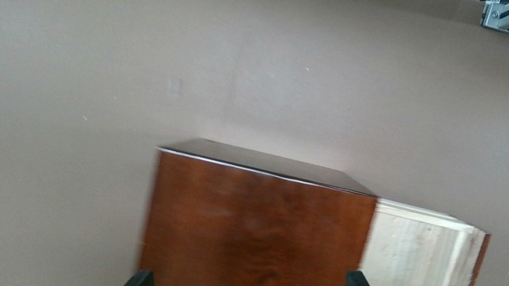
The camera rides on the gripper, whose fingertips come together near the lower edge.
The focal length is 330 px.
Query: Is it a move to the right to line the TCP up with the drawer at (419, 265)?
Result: Yep.
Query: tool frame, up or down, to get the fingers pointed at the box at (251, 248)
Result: Down.
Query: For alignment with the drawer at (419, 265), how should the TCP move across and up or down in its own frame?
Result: 23.1 cm to the right and 12.2 cm down.
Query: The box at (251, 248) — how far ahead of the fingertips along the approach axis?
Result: 20.7 cm.
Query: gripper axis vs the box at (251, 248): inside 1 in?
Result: Nope.
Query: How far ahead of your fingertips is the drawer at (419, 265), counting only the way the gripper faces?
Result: 30.6 cm.
